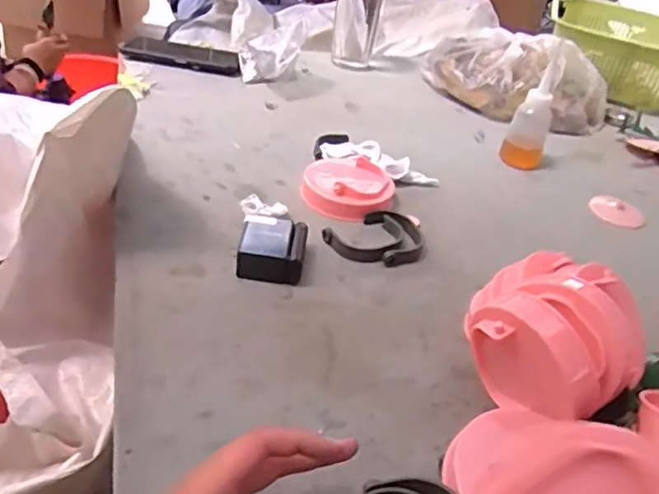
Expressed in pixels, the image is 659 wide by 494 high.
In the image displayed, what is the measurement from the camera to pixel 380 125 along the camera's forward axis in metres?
0.83

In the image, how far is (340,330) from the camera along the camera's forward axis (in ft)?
1.64

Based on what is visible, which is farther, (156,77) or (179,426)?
(156,77)

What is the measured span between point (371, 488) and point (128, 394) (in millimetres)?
171

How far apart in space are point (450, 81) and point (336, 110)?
0.616 ft

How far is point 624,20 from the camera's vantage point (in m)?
1.08

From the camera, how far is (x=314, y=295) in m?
0.53

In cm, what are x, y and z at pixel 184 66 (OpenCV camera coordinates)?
(-20.2, -25.2, 88.3)

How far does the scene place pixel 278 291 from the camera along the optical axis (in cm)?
52.3

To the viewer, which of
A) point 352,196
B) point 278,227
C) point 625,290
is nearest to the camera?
point 625,290

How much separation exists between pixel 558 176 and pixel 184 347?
0.53 meters

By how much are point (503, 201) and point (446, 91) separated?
0.28 meters

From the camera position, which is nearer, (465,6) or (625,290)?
(625,290)

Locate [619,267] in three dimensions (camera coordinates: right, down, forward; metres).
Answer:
(0.292, 0.020, 0.638)

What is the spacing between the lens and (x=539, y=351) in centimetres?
39.1

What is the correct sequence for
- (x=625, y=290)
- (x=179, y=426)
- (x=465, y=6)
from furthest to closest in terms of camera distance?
(x=465, y=6), (x=625, y=290), (x=179, y=426)

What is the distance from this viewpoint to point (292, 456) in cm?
30.8

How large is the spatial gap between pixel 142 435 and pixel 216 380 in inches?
2.47

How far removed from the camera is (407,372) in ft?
1.55

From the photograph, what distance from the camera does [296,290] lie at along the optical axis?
52.9 centimetres

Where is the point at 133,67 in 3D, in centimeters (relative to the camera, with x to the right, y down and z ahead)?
(-27.1, -25.0, 87.8)

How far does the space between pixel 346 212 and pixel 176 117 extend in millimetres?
287

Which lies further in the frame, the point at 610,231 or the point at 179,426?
the point at 610,231
